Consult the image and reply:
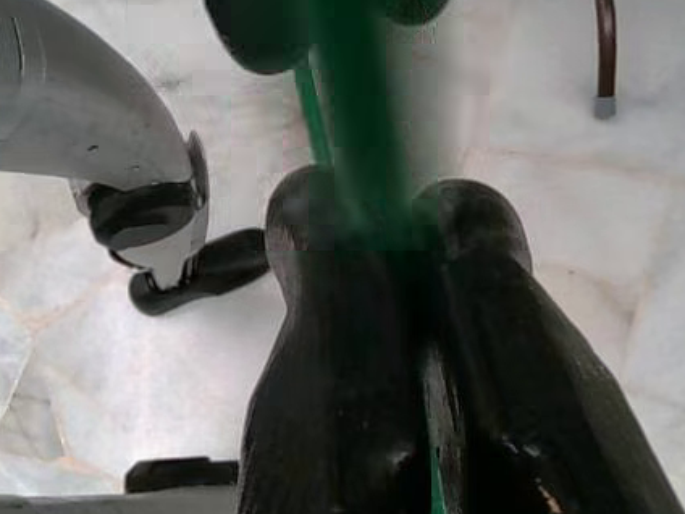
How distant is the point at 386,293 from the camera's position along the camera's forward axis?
0.239 ft

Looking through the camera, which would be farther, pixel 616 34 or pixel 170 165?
pixel 616 34

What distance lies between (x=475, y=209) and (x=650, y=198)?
2.679ft

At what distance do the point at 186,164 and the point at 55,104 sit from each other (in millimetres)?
148

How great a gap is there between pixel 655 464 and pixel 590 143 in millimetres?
840

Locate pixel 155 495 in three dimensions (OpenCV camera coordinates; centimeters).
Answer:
(-9.1, 11.7, 31.6)

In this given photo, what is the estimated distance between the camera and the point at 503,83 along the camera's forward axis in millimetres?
877

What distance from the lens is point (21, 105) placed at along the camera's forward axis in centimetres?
29.7

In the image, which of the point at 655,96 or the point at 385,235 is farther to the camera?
the point at 655,96

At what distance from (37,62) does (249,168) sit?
565mm

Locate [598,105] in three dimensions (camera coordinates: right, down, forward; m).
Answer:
(0.332, -0.195, 0.853)

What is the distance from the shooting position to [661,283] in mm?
775

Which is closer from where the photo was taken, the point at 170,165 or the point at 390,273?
the point at 390,273

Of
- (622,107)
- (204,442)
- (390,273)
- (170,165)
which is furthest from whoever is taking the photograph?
(622,107)

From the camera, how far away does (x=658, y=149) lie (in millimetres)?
829

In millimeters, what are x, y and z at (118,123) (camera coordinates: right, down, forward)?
(-123, -73, 358)

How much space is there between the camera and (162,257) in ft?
1.730

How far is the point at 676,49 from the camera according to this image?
873 millimetres

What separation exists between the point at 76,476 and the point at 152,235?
0.434m

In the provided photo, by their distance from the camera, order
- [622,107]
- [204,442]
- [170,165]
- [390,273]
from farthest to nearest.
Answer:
[622,107] → [204,442] → [170,165] → [390,273]

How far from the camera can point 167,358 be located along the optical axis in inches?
30.91

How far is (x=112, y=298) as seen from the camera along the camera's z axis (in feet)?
2.704
